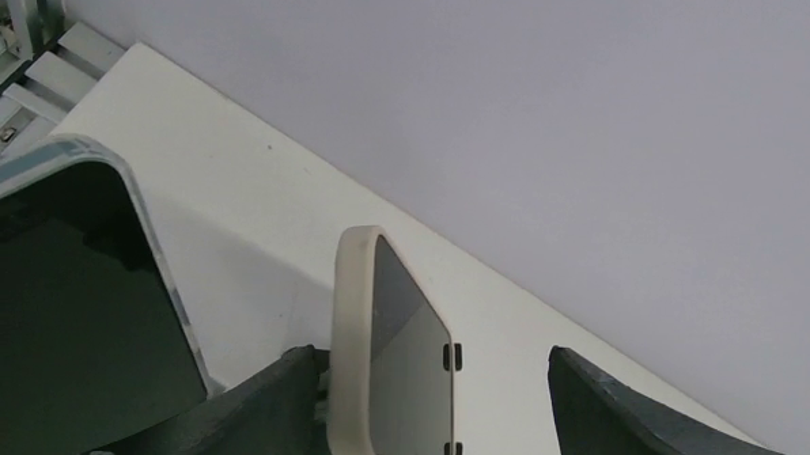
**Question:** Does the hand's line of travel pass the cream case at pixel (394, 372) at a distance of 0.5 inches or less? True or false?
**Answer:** false

